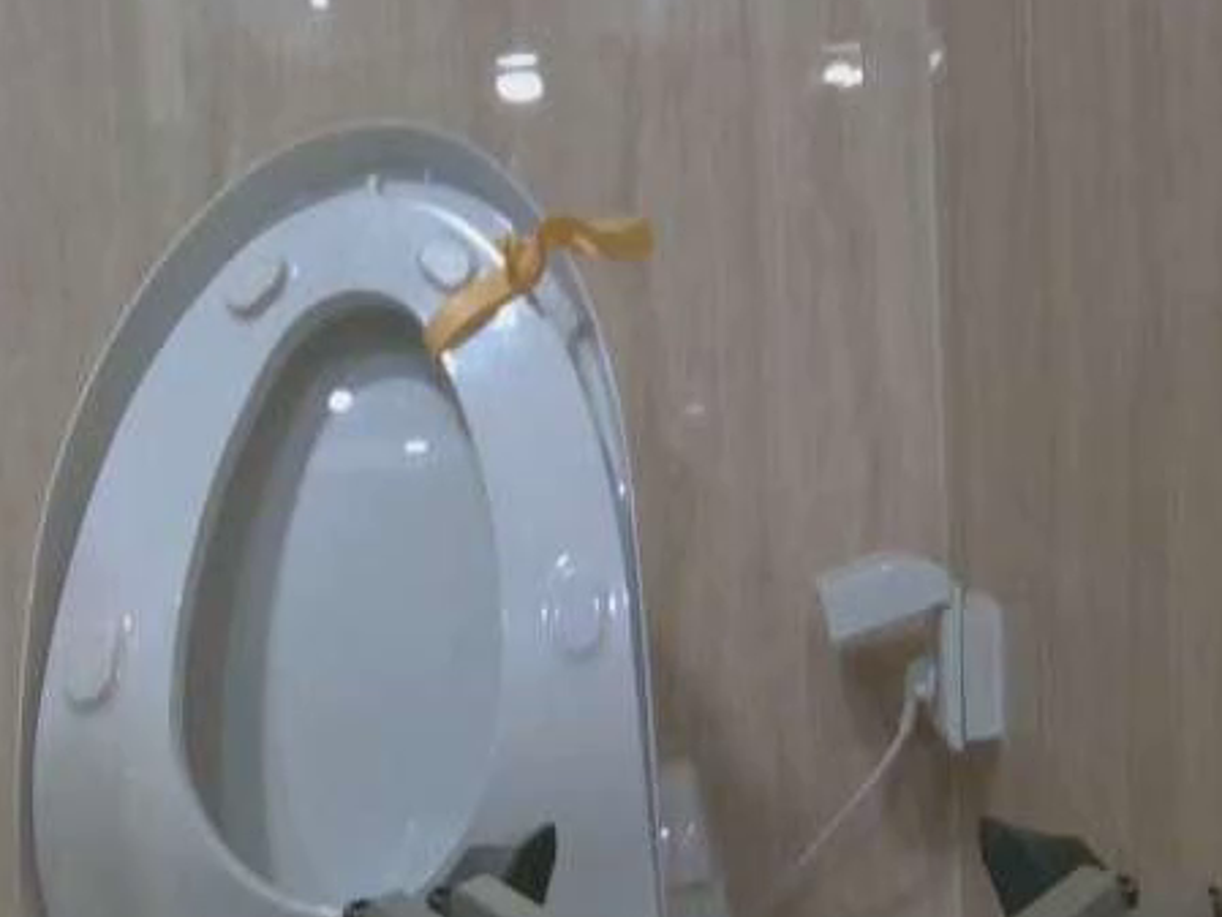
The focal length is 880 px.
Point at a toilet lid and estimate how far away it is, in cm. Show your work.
Pixel: (338, 646)
Opposite edges: (31, 605), (635, 547)
Apparent size = √((635 − 31)² + (605 − 547)²) = 607 px
True size ≈ 38.1 cm
Distance = focal length × true size ÷ apparent size = 880 × 38.1 ÷ 607 = 55.2 cm
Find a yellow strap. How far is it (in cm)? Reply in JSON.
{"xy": [611, 238], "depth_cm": 58.3}
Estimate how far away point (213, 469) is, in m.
0.554
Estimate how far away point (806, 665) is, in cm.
83.2
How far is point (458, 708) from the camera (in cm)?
58.0
